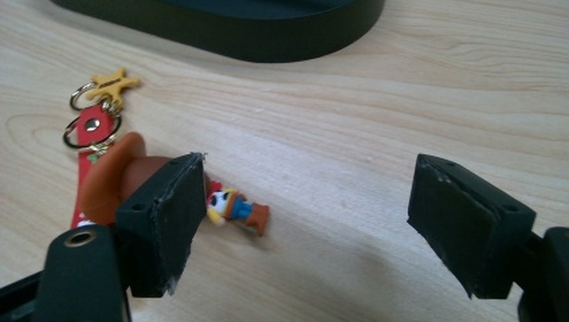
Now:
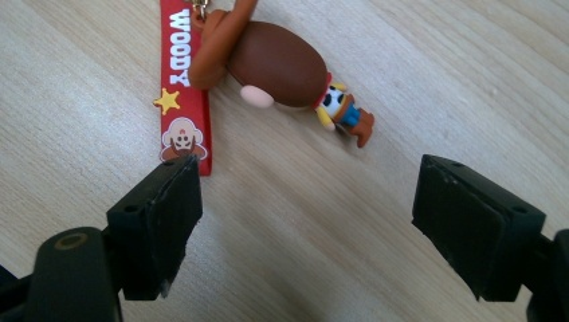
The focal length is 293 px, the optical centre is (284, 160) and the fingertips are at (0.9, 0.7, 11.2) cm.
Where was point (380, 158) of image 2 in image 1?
[290, 244]
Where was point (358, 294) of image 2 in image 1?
out of view
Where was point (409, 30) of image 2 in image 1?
[283, 137]
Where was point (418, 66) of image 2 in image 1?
[298, 159]
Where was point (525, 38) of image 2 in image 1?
[373, 117]
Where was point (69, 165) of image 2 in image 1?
out of view
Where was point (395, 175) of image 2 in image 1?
[310, 255]
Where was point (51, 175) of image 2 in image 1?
out of view
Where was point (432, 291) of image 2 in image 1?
out of view
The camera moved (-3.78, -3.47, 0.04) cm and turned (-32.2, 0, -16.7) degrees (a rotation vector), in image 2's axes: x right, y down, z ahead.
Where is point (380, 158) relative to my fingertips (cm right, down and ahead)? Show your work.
Match in image 1: (290, 244)
Lens distortion: small
Corrected for the turn = (290, 244) rotated by (32.2, 0, 16.7) degrees = (290, 75)
Parallax in x = 290 - 380 = -90 px
Pixels from centre = 290 - 284 = 6 px
Depth = (focal length · move right - pixels from centre · move ahead) / parallax = (293 · (-3.78) - 6 · 0.04) / (-90) = (-1107.54 - 0.24) / (-90) = -1107.78 / (-90) = 12.3 cm
Right of the camera = (x - centre x) · depth / focal length = (380 - 284) · 12.3 / 293 = 4.0 cm
Down from the camera = (y - centre y) · depth / focal length = (158 - 160) · 12.3 / 293 = -0.1 cm
Offset = (right, down, depth) - fingertips = (4.0, -0.1, 12.3) - (0.9, 0.7, 11.2) = (3.1, -0.8, 1.1) cm
Would closing now pinch that exact spot? maybe
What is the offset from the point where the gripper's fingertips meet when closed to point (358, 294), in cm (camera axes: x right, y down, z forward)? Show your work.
Match in image 1: out of view, so can't triangulate
Depth by eye ≈ 12.5 cm
Right of the camera = (x - centre x) · depth / focal length = (358 - 284) · 12.5 / 293 = 3.2 cm
Down from the camera = (y - centre y) · depth / focal length = (294 - 160) · 12.5 / 293 = 5.7 cm
Offset = (right, down, depth) - fingertips = (3.2, 5.7, 12.5) - (0.9, 0.7, 11.2) = (2.3, 5.0, 1.3) cm
Would closing now pinch that exact spot? no
